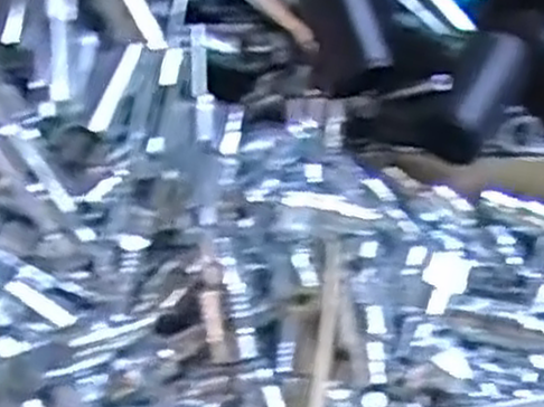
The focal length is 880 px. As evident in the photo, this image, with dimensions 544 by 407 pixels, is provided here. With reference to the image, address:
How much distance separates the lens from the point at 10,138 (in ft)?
1.351

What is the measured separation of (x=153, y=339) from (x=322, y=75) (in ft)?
0.519

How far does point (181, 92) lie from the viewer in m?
0.430

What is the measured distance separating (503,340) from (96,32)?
0.871ft

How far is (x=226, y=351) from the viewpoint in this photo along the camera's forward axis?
0.368 metres

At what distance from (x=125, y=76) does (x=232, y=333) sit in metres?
0.153

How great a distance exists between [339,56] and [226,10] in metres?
0.104

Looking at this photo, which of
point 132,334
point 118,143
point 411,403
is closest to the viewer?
point 411,403

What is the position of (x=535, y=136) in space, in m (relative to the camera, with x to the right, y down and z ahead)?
(0.129, -0.033, 0.431)

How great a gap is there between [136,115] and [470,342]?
0.184 m

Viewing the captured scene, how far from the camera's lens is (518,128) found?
42.9cm

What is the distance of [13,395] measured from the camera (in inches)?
14.50

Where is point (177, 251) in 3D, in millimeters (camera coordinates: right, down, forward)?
(-42, 21, 395)

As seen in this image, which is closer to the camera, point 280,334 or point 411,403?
point 411,403

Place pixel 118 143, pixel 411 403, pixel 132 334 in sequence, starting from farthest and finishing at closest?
pixel 118 143, pixel 132 334, pixel 411 403

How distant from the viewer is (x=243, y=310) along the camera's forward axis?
1.220 ft

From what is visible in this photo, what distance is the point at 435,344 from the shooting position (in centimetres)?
37.5

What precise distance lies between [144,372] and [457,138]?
0.179m

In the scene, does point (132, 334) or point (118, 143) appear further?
point (118, 143)

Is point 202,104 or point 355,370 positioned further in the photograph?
point 202,104

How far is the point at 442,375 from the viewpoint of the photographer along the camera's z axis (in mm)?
345

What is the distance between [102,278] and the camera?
1.278 feet

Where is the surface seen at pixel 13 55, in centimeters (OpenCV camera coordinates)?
(-13.0, -7.4, 45.7)
